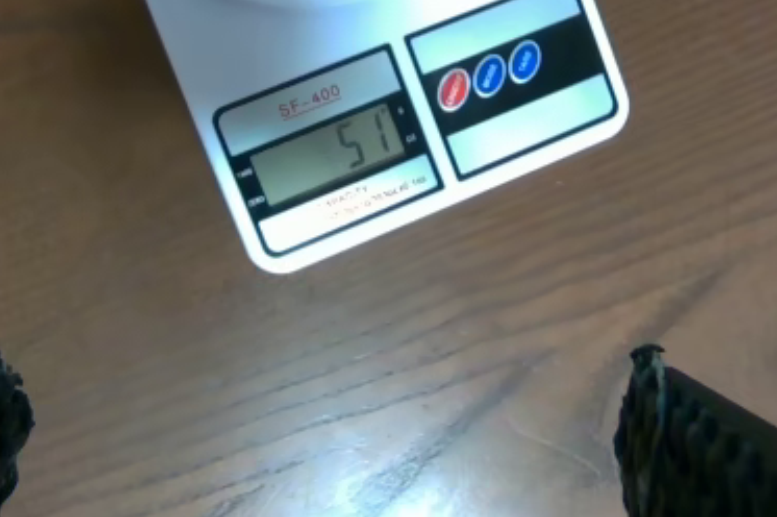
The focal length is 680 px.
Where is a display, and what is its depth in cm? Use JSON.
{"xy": [348, 144], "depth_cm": 24.1}
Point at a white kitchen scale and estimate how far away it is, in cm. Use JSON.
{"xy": [394, 65], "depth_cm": 24.4}
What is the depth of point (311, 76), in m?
0.240
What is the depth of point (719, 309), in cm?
26.6
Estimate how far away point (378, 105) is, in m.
0.243
